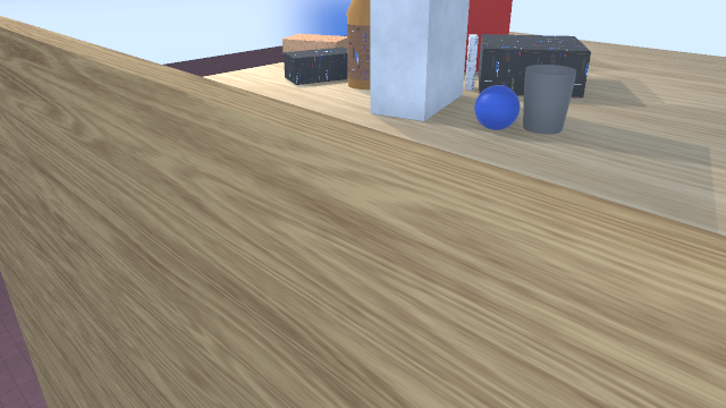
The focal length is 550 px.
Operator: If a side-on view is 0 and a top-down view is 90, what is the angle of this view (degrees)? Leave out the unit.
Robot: 26
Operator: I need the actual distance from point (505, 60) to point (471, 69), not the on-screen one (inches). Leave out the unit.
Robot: 2
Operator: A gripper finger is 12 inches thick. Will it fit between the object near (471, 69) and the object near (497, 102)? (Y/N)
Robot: N
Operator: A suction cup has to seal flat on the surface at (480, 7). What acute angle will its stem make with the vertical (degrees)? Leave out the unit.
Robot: 90
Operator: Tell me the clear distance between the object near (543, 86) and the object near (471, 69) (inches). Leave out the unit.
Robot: 7
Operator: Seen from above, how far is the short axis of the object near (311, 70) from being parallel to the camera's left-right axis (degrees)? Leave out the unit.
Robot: 65
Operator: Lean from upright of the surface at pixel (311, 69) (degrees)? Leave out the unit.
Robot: 0
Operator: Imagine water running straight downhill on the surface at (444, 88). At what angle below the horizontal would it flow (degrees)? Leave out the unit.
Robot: 90
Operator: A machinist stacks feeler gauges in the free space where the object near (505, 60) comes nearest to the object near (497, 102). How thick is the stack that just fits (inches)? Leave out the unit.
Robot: 6
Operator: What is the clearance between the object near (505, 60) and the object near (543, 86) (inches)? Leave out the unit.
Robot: 5
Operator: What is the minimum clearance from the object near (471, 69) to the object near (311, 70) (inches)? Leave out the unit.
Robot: 8
